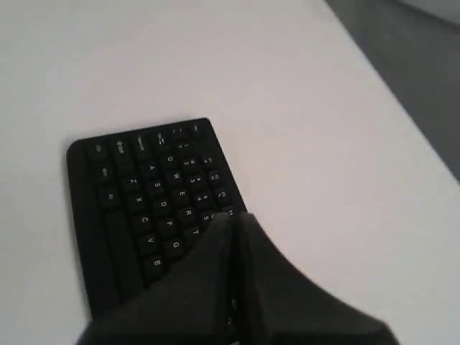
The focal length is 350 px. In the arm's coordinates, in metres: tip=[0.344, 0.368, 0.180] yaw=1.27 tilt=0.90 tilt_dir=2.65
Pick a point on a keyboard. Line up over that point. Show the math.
Keyboard: at (149, 187)
Where the gripper would land: (170, 317)
Offset right in the picture ≈ -0.030 m
Offset up in the picture ≈ 0.103 m
Picture right, in the arm's axes = (cos(yaw), sin(yaw)) = (cos(1.27), sin(1.27)) = (0.296, 0.955)
Picture up, in the arm's axes = (-sin(yaw), cos(yaw)) = (-0.955, 0.296)
Move = offset right * picture right + offset up * picture up = -0.030 * (0.296, 0.955) + 0.103 * (-0.955, 0.296) = (-0.107, 0.002) m
Goal = tip + move = (0.344, 0.368) + (-0.107, 0.002) = (0.237, 0.370) m
Distance to move = sqrt((-0.107)^2 + 0.002^2) = 0.107 m
Lined up to begin with (within 0.02 m)? 0.107 >= 0.02, so no
